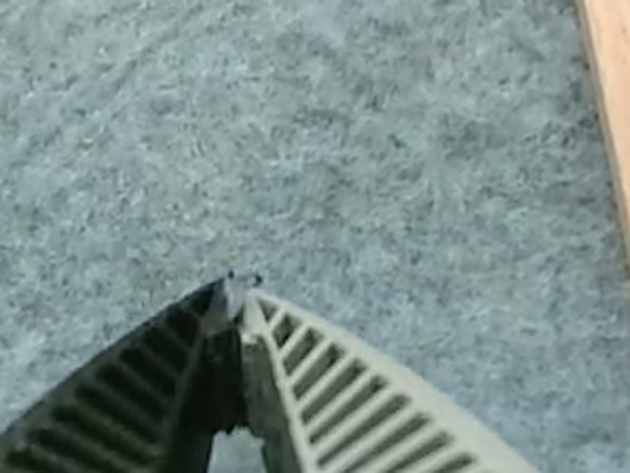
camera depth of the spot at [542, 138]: 0.145 m
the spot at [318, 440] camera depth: 0.101 m
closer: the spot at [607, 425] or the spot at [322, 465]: the spot at [322, 465]
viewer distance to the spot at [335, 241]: 0.150 m
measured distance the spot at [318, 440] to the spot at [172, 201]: 0.067 m
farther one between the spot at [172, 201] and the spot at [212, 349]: the spot at [172, 201]
